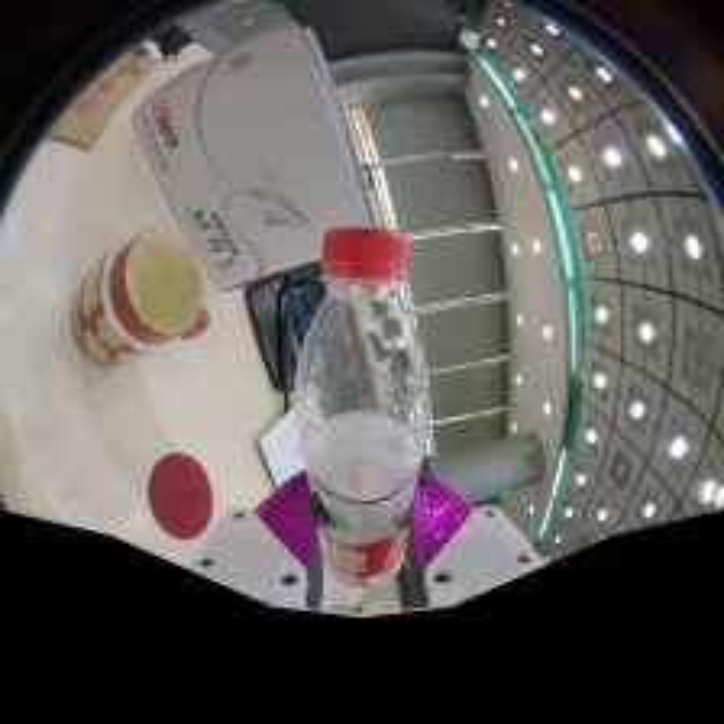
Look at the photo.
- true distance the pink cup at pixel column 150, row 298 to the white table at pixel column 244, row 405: 0.24 meters
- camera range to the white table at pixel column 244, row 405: 0.36 meters
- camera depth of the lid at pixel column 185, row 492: 0.22 meters
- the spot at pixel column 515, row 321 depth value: 4.53 meters
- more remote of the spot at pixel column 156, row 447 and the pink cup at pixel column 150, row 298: The spot at pixel column 156, row 447
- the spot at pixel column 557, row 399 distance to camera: 3.27 meters
